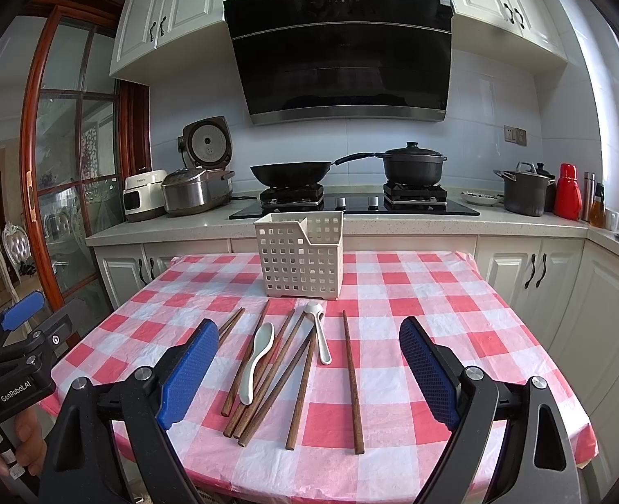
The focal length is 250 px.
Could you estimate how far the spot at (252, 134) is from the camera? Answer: About 115.7 cm
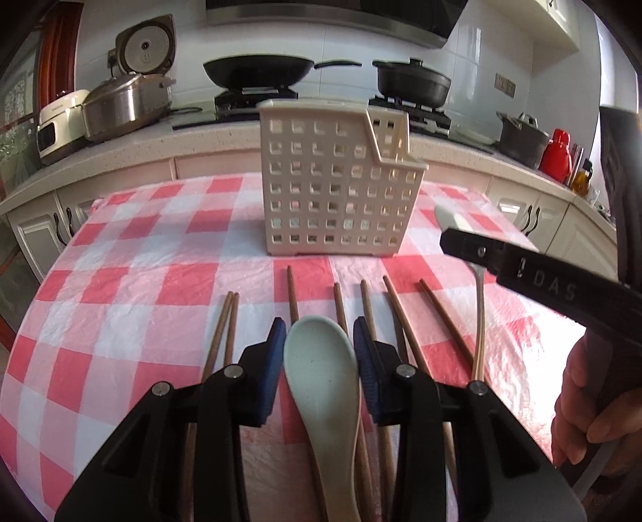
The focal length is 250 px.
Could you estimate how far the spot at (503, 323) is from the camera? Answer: About 20.0 cm
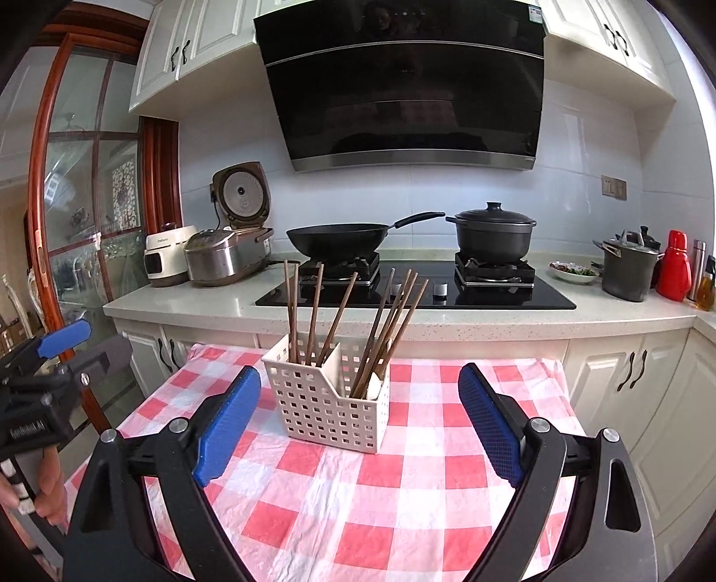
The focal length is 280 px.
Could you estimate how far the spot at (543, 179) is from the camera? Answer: About 86.1 cm
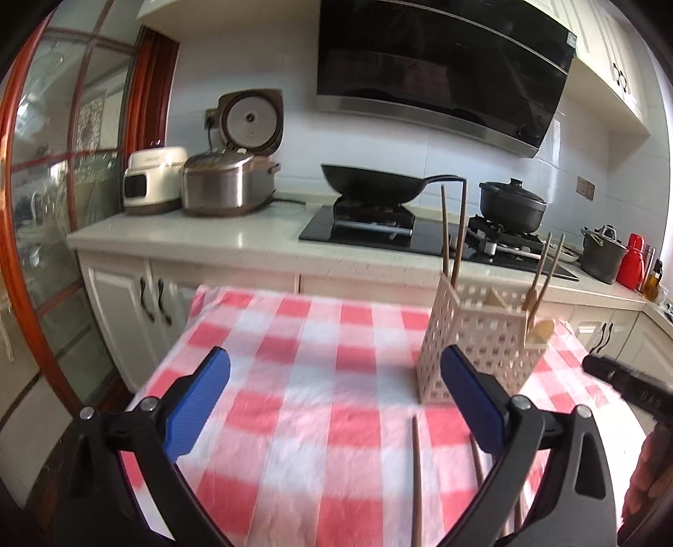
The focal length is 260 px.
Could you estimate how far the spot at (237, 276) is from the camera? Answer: About 49.6 cm
